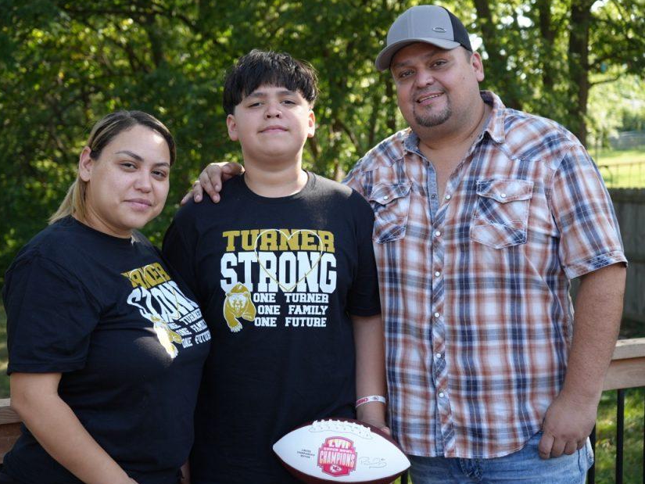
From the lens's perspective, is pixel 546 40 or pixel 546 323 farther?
pixel 546 40

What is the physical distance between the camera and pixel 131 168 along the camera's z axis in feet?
7.55

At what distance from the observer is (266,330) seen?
7.91ft

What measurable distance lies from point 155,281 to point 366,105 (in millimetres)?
7487

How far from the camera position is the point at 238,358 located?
7.99 ft

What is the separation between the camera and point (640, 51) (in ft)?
35.9

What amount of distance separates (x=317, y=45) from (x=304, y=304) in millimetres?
7483

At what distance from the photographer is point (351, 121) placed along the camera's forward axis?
950cm

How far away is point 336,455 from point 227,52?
8.85 metres

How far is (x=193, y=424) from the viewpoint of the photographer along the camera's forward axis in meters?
2.39

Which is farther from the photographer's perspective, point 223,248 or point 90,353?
point 223,248

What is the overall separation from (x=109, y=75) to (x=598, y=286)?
32.9 feet

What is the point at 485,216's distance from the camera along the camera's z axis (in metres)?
2.57

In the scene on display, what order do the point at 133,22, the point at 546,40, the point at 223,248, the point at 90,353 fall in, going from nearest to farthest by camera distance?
1. the point at 90,353
2. the point at 223,248
3. the point at 546,40
4. the point at 133,22

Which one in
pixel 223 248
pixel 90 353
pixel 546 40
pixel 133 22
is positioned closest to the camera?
pixel 90 353

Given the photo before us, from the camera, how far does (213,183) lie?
2.58 meters

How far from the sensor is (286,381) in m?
2.41

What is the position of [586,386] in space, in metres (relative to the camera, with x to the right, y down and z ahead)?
(0.85, 0.47, 2.48)

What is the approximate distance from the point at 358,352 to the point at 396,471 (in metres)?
0.46

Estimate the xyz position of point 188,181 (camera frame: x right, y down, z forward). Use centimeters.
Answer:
(-167, -75, 943)

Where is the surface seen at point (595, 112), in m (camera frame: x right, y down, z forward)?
(9.61, -4.57, 26.94)

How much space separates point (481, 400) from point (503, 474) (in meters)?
0.26

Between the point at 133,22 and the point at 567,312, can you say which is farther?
the point at 133,22
